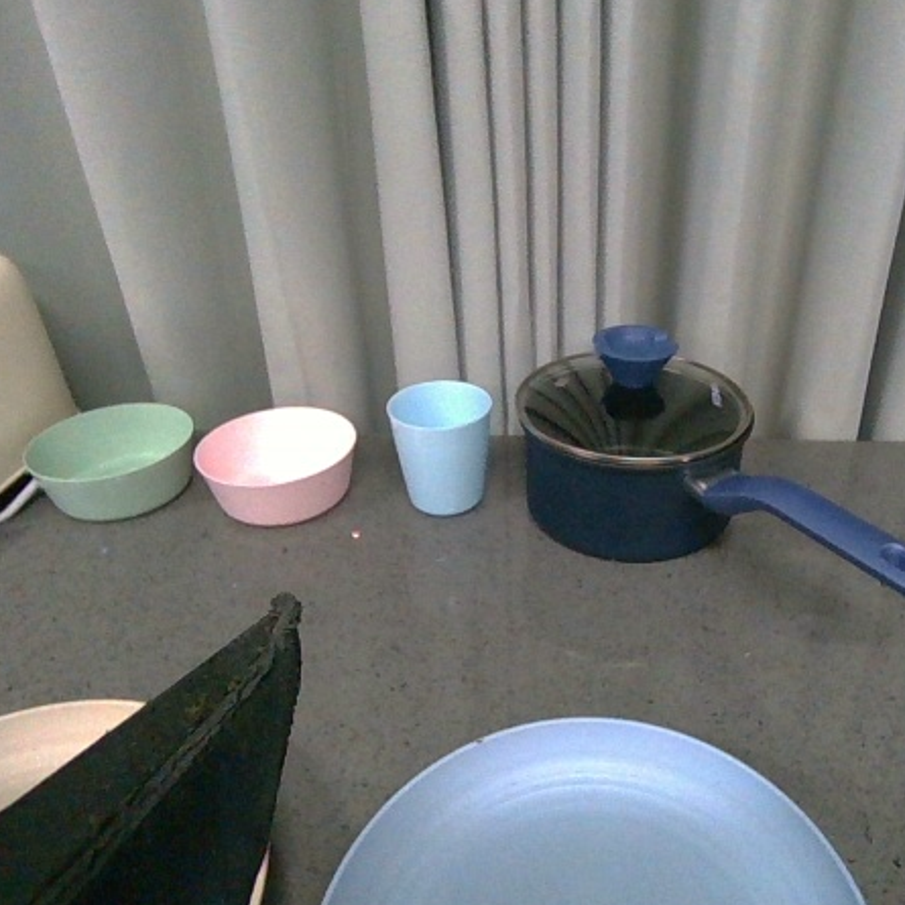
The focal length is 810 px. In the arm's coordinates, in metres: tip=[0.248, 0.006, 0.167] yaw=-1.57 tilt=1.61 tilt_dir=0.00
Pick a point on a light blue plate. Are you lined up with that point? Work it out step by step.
Light blue plate: at (592, 832)
Going straight down, the gripper lands: below the picture
Gap right in the picture ≈ -0.001 m
Gap up in the picture ≈ 0.172 m
Picture right, in the arm's axes = (cos(yaw), sin(yaw)) = (cos(-1.57), sin(-1.57)) = (0.001, -1.000)
Picture up, in the arm's axes = (-sin(yaw), cos(yaw)) = (1.000, 0.001)
Move = gap right * picture right + gap up * picture up = -0.001 * (0.001, -1.000) + 0.172 * (1.000, 0.001) = (0.172, 0.001) m
Target = tip + move = (0.248, 0.006) + (0.172, 0.001) = (0.420, 0.007) m
Distance to move = sqrt(0.172^2 + 0.001^2) = 0.172 m
Lined up (within 0.02 m)? 0.172 >= 0.02, so no
